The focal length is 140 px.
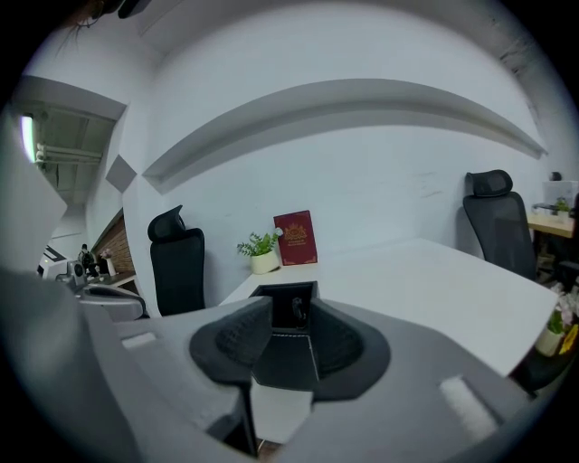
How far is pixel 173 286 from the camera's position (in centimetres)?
58.0

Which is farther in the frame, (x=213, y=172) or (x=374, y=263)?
(x=213, y=172)

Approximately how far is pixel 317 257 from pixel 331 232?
0.421ft

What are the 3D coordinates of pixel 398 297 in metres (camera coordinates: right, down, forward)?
(0.229, 0.145, 0.230)

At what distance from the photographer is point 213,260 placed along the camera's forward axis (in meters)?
0.740

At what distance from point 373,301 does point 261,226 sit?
546 millimetres

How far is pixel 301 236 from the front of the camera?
55.6 cm

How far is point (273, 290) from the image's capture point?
0.597 feet

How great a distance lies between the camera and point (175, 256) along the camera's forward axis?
0.591m

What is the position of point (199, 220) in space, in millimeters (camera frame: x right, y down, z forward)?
(-546, -60, 723)

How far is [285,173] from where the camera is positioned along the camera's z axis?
1.984 feet

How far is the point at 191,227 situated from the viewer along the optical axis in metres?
0.744

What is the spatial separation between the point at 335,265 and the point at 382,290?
0.731 ft

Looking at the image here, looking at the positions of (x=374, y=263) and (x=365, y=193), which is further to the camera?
(x=365, y=193)

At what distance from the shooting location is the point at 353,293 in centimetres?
29.9

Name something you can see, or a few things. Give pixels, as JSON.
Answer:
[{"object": "pen", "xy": [296, 313]}]

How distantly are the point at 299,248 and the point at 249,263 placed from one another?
30.7 cm
